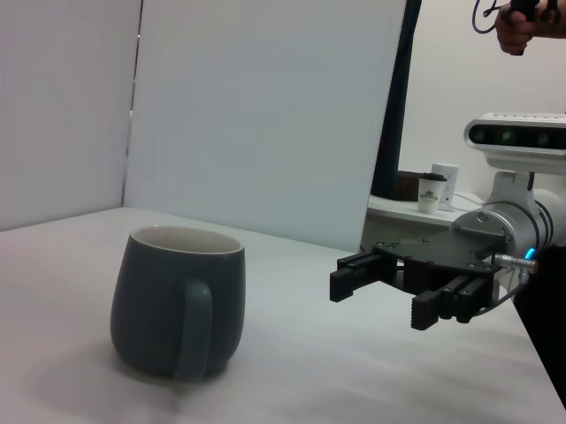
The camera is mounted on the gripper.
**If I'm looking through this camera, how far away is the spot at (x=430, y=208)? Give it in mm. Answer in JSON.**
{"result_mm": 1889}

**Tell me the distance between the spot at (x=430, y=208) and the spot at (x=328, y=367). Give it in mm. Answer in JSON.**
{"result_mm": 1521}

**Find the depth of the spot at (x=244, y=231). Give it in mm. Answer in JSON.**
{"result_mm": 932}

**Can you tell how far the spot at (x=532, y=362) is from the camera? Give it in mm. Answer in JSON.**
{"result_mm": 543}

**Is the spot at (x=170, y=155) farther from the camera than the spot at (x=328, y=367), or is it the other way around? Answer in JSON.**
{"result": "spot at (x=170, y=155)"}

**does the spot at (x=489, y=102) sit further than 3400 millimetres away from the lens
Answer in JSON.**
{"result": false}

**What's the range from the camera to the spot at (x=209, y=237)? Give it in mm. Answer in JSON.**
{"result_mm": 468}

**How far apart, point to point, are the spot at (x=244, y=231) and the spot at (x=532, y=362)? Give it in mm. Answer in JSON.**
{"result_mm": 512}

